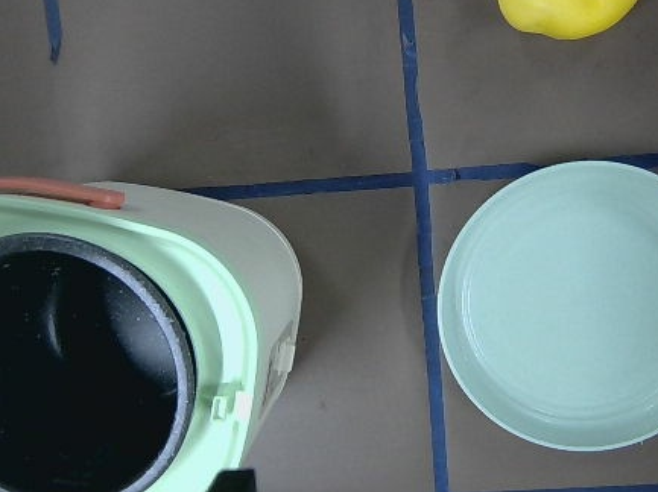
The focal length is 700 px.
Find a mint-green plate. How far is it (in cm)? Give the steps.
Position in the image: (588, 289)
Edges: (588, 161), (588, 450)
Size in the image = 450 − 161 = 289 px
Real size ≈ 20.4 cm
Depth = focal length × real size ÷ size in the image = 700 × 20.4 ÷ 289 = 49.4 cm
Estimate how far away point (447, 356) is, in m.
0.482
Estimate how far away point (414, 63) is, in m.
0.481
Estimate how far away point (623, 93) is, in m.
0.477
